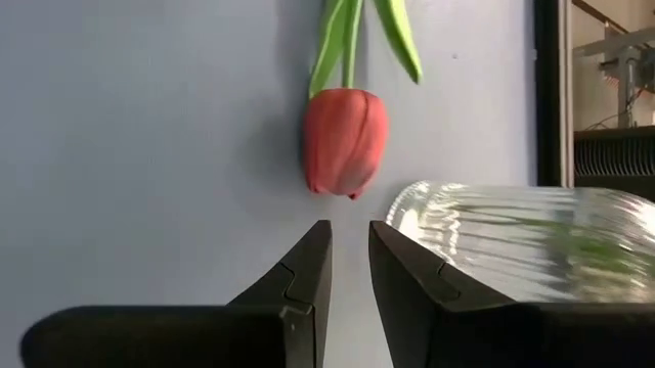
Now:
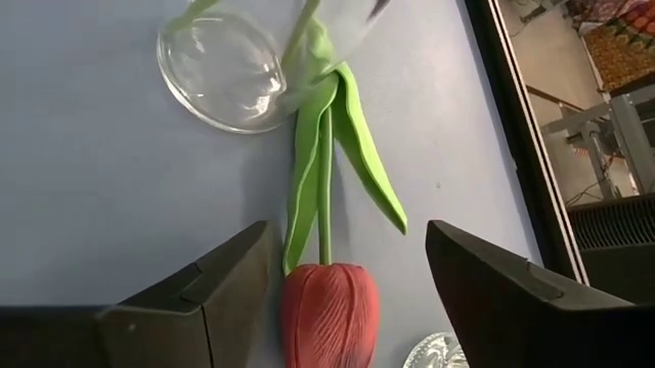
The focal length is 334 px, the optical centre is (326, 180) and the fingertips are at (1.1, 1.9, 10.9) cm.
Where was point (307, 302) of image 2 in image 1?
[329, 115]
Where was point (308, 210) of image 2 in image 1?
[335, 48]
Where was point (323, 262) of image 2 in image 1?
[345, 85]
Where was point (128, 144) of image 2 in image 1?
out of view
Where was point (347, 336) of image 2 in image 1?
[357, 145]
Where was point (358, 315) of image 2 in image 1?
[369, 131]
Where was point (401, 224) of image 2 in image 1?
[416, 74]
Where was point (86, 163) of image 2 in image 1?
out of view
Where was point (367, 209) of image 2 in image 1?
[386, 56]
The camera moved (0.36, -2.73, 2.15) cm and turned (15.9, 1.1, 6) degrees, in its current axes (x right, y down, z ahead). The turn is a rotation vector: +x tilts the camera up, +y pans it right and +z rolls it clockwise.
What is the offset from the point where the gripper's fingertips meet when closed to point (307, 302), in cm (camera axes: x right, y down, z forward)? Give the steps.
In image 1: (329, 115)
Lens distortion: small
With the camera's turn undone = (329, 115) rotated by (-15.9, -1.1, -6) degrees = (321, 209)
Parallax in y = 209 - 302 = -93 px
Pixels from centre = 209 - 180 = 29 px
Depth = (focal length × move down - pixels from centre × move ahead) / parallax = (334 × (-2.73) - 29 × 2.15) / (-93) = (-911.82 - 62.35) / (-93) = -974.17 / (-93) = 10.5 cm
Right of the camera = (x - centre x) × depth / focal length = (307 - 326) × 10.5 / 334 = -0.6 cm
Down from the camera = (y - centre y) × depth / focal length = (302 - 180) × 10.5 / 334 = 3.8 cm
Offset = (right, down, depth) - fingertips = (-0.6, 3.8, 10.5) - (1.1, 1.9, 10.9) = (-1.7, 1.9, -0.4) cm
Is that point where the fingertips would close? maybe
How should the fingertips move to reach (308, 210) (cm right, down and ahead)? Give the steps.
In image 1: (335, 48)
Lens distortion: small
With the camera's turn undone = (335, 48) rotated by (-15.9, -1.1, -6) degrees = (320, 147)
Parallax in y = 147 - 210 = -63 px
Pixels from centre = 147 - 180 = -33 px
Depth = (focal length × move down - pixels from centre × move ahead) / parallax = (334 × (-2.73) - (-33) × 2.15) / (-63) = (-911.82 - (-70.95)) / (-63) = -840.87 / (-63) = 13.3 cm
Right of the camera = (x - centre x) × depth / focal length = (308 - 326) × 13.3 / 334 = -0.7 cm
Down from the camera = (y - centre y) × depth / focal length = (210 - 180) × 13.3 / 334 = 1.2 cm
Offset = (right, down, depth) - fingertips = (-0.7, 1.2, 13.3) - (1.1, 1.9, 10.9) = (-1.8, -0.7, 2.4) cm
Is that point where the fingertips would close? no
